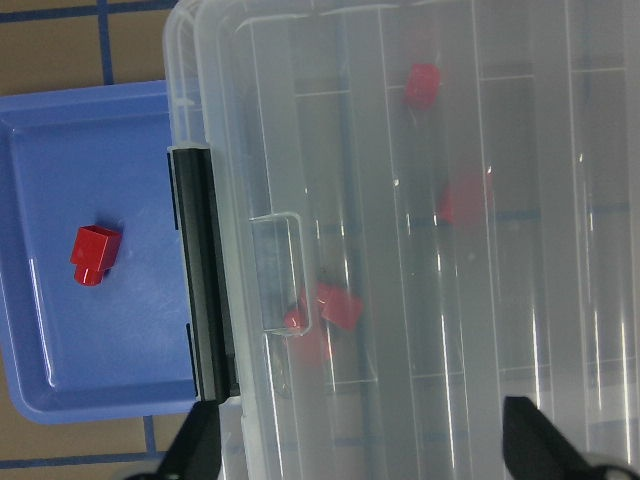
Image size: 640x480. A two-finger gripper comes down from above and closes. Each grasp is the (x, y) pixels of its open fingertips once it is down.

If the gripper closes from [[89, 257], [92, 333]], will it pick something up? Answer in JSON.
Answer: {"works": false, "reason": "finger_hits_object"}

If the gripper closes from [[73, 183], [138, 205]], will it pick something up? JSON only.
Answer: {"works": false, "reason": "misses"}

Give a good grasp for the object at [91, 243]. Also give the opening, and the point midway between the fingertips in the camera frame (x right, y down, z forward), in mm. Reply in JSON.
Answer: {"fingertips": [[96, 215], [101, 292]], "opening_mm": 80, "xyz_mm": [-228, 13, 472]}

